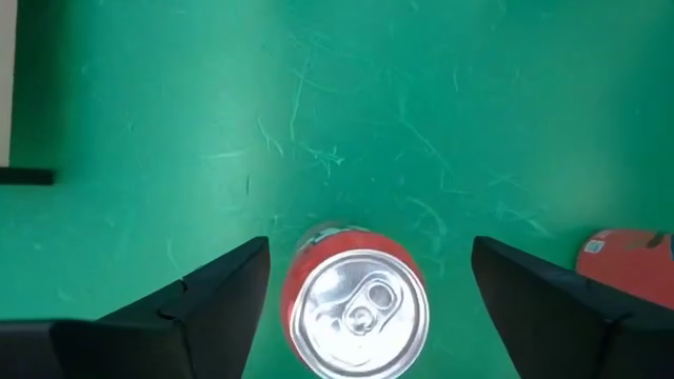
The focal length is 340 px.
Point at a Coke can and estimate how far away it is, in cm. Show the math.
Position in the image: (354, 300)
Edge pixels: (281, 301), (427, 301)
Size in the image = 427 - 281 = 146 px
Actual size ≈ 6.3 cm
Depth = focal length × actual size / size in the image = 340 × 6.3 / 146 = 14.7 cm
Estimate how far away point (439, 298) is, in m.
0.275
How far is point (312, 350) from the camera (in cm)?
14.0
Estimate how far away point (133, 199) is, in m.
0.246
